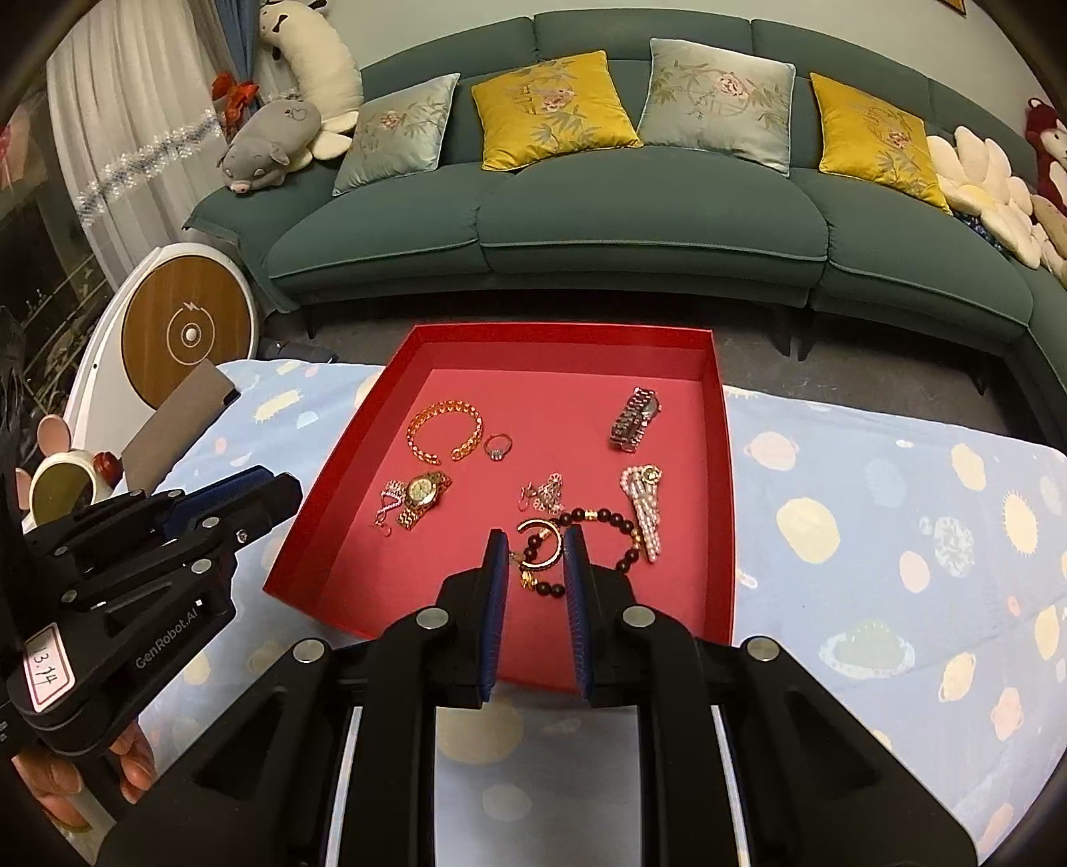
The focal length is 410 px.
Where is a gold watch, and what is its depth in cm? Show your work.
Location: (424, 492)
Edges: (397, 519), (443, 472)
Size in pixels = √((443 - 397)² + (519 - 472)²) = 66 px
Actual size ≈ 4.5 cm
Depth = focal length × actual size / size in pixels = 410 × 4.5 / 66 = 28.0 cm
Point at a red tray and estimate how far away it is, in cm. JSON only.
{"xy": [553, 387], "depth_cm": 32.6}
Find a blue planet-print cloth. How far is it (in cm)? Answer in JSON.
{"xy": [853, 564], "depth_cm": 18.7}
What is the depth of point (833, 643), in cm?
16.1
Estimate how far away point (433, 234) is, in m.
0.794
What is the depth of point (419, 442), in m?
0.309
